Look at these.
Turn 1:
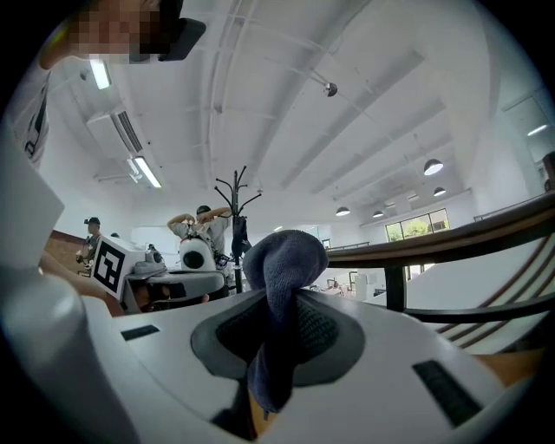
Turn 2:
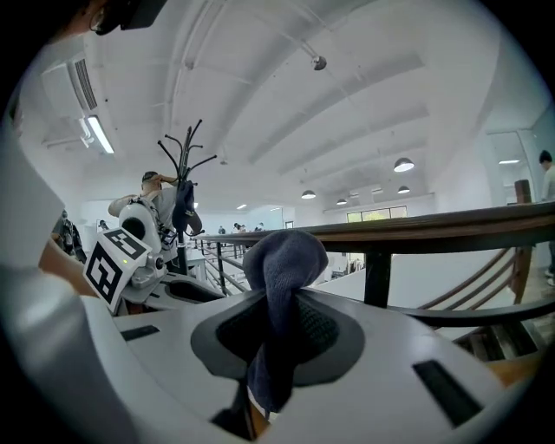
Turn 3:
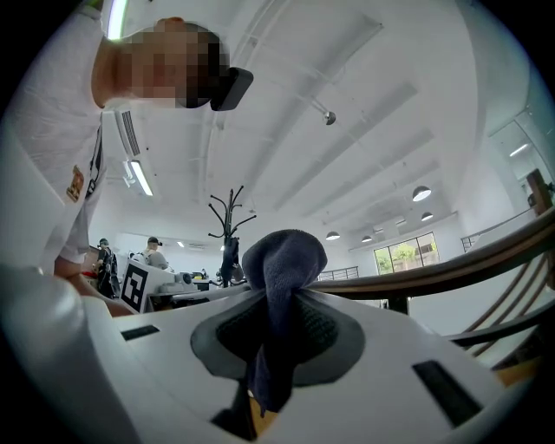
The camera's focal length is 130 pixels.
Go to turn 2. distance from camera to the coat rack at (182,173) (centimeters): 65
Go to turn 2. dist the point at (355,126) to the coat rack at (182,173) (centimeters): 524
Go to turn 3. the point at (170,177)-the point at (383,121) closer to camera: point at (383,121)
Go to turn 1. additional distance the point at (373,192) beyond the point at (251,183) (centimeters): 96
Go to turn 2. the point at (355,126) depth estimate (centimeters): 344
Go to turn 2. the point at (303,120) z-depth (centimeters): 332
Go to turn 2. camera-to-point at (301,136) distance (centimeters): 413
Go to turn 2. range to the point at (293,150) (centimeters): 492
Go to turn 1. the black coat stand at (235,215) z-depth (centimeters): 99
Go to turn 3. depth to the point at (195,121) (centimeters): 225
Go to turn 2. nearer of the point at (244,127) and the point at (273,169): point at (244,127)
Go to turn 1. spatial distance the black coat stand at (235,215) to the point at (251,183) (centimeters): 482
